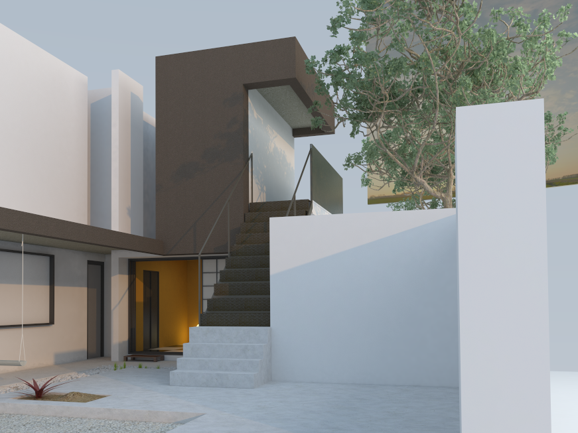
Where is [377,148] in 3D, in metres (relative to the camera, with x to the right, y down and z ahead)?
(1.63, -1.23, 11.02)

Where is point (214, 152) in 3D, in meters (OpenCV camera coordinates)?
(-1.37, -1.15, 10.85)

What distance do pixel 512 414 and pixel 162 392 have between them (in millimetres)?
4588

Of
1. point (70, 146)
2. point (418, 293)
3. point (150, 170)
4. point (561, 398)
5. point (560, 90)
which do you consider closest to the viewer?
point (418, 293)

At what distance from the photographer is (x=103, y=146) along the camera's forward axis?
42.0 ft

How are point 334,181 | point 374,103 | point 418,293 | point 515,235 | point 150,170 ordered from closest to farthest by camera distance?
point 515,235 → point 418,293 → point 374,103 → point 334,181 → point 150,170

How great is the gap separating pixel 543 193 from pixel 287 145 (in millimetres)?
10488

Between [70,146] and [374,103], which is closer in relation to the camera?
[374,103]

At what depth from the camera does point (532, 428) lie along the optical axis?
3287 millimetres

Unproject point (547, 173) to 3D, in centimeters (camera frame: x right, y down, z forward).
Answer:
(843, -137, 1965)

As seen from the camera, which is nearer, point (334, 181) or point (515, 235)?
point (515, 235)

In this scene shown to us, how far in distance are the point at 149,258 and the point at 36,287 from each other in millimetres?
2252

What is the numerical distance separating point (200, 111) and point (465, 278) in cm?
832

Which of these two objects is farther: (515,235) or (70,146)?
(70,146)

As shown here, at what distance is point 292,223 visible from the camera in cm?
804

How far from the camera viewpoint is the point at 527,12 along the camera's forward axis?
68.1 feet

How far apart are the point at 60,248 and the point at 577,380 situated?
1146cm

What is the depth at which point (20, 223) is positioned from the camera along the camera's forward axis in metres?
7.23

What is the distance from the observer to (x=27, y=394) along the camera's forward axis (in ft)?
21.5

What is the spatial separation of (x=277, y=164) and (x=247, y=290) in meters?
4.64

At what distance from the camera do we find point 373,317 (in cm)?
757

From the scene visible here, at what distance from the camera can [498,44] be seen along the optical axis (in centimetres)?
919

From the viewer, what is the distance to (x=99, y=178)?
12.7 metres
